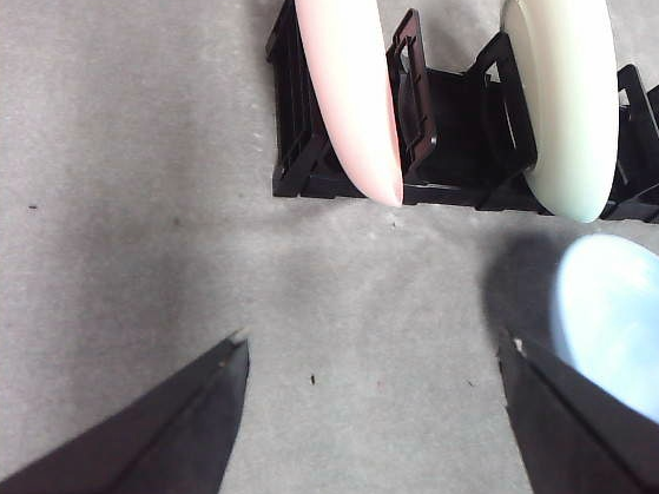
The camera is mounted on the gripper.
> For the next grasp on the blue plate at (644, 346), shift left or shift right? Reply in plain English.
Relative to the gripper, the blue plate at (644, 346) is on the right.
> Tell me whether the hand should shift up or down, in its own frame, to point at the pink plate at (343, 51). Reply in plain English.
In the gripper's own frame, pointing straight at the pink plate at (343, 51) requires the gripper to move up.
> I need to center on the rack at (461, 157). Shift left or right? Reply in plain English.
Compared with the jaws, the rack at (461, 157) is off to the right.
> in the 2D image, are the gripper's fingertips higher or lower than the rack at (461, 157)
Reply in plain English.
In the 2D image, the gripper's fingertips appear lower than the rack at (461, 157).
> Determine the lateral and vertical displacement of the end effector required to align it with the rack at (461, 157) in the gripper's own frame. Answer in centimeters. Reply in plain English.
To line the gripper up with the rack at (461, 157) in its own frame, it should move 7 cm to the right and 3 cm down.
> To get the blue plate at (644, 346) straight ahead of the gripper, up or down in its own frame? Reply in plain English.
To aim directly at the blue plate at (644, 346), the end effector must shift, in its own frame, down.
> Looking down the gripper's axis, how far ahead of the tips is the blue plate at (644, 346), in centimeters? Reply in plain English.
Moving straight along its axis, the tool tip reaches the level of the blue plate at (644, 346) after 22 cm.
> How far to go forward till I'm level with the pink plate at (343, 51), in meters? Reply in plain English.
The forward distance from the fingertips along the approach axis to the pink plate at (343, 51) is 0.15 m.
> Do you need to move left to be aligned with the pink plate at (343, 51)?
yes
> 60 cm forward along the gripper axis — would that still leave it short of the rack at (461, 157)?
no
